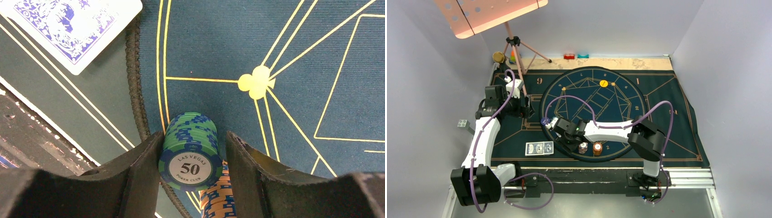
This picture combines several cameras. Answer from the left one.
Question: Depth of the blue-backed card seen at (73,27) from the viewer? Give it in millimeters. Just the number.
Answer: 112

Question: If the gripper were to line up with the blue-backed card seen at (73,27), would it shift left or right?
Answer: left

